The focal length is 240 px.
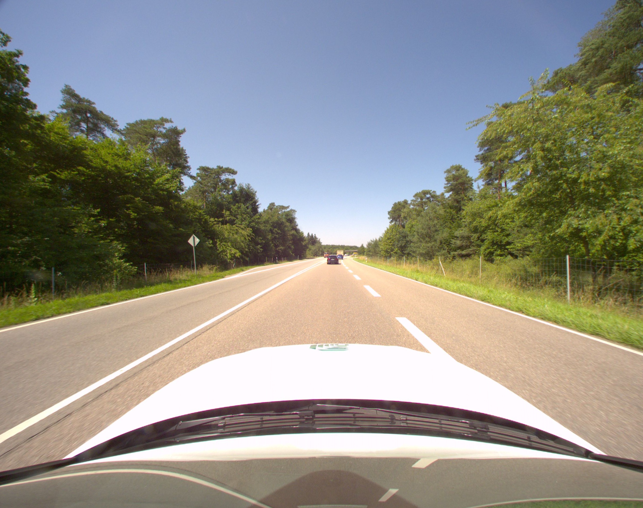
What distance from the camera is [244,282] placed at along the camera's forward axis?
1334 cm

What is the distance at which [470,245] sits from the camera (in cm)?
3470

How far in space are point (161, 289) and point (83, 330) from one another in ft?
19.1

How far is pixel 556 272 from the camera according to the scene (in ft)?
37.2

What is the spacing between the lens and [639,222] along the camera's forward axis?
27.2 ft

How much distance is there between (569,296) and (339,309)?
25.8 ft

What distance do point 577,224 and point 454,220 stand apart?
37052 millimetres

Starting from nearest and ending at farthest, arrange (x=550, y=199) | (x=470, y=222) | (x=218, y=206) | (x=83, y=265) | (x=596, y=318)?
(x=596, y=318) < (x=550, y=199) < (x=83, y=265) < (x=470, y=222) < (x=218, y=206)

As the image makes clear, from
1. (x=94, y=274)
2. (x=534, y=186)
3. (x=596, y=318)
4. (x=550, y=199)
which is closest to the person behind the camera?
(x=596, y=318)

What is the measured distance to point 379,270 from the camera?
23.0m

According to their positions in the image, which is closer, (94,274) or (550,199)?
(550,199)

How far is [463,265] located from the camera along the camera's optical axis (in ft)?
68.7

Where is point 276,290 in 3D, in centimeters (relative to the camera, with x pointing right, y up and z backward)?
(-207, -159, -1017)

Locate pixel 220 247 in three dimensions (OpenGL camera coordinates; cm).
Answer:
(-1314, 57, -3005)

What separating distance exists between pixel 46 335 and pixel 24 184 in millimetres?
12439

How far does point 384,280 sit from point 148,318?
11.4 meters

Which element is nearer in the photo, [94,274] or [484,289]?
[484,289]

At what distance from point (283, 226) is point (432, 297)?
200 feet

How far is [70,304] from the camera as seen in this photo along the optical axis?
6.92 metres

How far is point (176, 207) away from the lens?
69.6ft

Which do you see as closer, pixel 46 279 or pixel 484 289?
pixel 484 289

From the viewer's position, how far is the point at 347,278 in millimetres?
15022

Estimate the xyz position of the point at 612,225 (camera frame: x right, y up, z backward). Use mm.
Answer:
(9185, 845, -7707)
